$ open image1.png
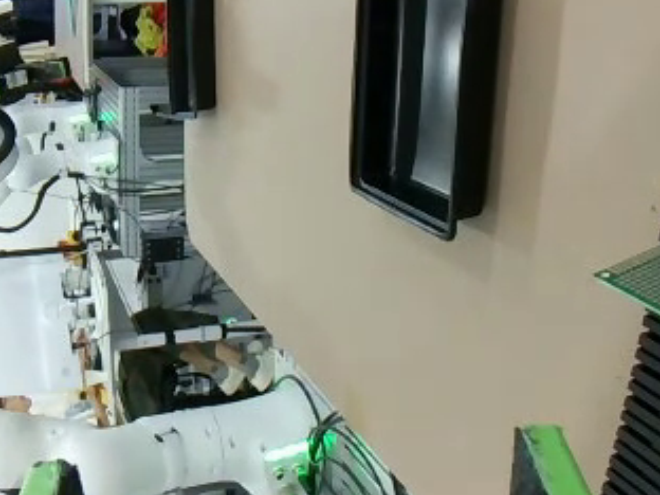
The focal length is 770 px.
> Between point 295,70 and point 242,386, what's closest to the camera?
point 295,70
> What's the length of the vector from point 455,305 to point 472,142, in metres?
approx. 0.12 metres
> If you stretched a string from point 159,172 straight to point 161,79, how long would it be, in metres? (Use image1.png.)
approx. 0.34 metres
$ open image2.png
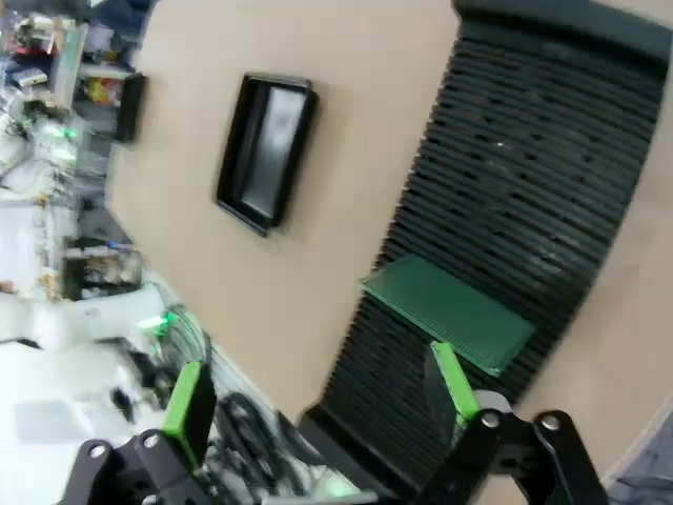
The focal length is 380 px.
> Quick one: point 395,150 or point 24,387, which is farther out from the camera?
point 24,387
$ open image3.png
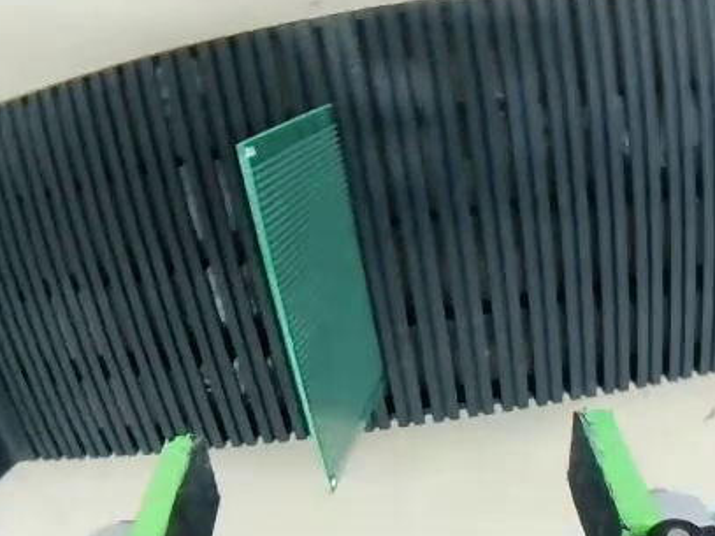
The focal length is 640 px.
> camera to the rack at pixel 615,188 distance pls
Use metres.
approx. 0.24 metres
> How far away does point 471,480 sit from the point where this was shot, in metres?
approx. 0.31 metres
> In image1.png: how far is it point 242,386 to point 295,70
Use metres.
approx. 2.71 metres
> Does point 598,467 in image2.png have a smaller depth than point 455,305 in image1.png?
yep
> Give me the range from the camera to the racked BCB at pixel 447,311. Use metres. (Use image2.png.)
approx. 0.27 metres
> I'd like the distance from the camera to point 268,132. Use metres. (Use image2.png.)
approx. 0.47 metres
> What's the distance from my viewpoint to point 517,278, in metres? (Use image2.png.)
approx. 0.27 metres
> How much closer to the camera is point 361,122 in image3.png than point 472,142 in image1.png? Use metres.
0.19 metres
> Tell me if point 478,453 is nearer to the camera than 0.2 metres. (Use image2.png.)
yep
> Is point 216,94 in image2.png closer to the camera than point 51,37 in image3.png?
nope
